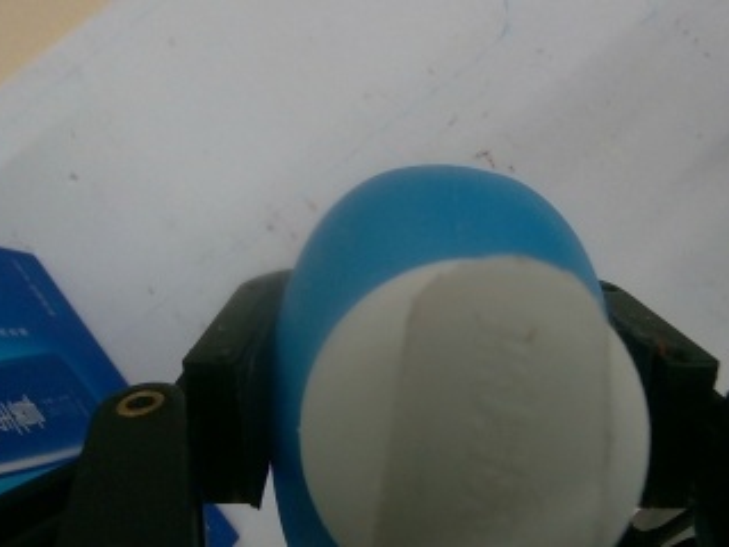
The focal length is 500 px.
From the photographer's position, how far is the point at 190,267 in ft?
1.127

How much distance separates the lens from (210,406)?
7.4 cm

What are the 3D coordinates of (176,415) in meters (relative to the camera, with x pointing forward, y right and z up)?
(0.068, -0.025, -0.019)

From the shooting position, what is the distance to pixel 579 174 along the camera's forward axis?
32.9 centimetres

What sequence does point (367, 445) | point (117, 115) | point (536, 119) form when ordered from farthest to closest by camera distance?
point (117, 115) → point (536, 119) → point (367, 445)

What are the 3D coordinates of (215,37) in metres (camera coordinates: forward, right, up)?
(0.357, -0.107, 0.170)

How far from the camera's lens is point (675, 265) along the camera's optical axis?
0.319m

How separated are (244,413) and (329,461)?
19mm

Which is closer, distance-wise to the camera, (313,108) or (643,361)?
(643,361)

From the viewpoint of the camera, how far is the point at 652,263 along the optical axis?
1.051ft

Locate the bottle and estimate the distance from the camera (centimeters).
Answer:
(452, 377), 5.9 centimeters

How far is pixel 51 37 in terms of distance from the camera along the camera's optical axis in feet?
1.247

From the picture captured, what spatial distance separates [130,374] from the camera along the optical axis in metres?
0.341

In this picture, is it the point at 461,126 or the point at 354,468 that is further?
the point at 461,126

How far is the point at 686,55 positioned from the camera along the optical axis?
0.330 meters

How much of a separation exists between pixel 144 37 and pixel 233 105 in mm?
86

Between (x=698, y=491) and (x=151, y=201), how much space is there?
352mm

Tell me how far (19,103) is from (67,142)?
4.9cm
